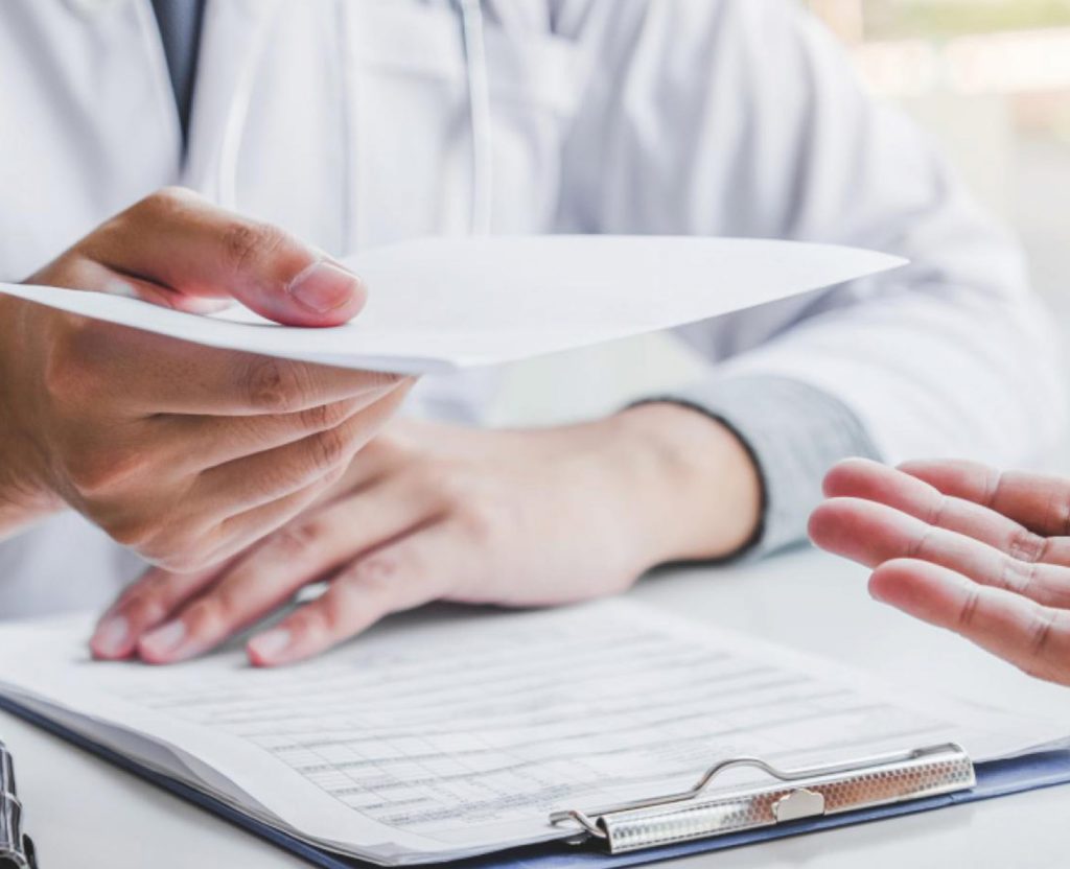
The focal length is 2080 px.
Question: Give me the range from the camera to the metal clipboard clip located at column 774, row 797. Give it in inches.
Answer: About 21.3 inches.

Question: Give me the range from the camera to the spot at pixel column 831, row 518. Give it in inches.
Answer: About 24.1 inches.

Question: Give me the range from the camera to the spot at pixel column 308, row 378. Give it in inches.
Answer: About 22.1 inches.

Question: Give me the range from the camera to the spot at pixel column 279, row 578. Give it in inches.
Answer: About 28.9 inches.

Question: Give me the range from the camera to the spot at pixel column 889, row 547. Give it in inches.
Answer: About 23.9 inches.

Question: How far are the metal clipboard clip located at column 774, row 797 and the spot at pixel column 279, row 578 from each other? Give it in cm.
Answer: About 24.9 centimeters.

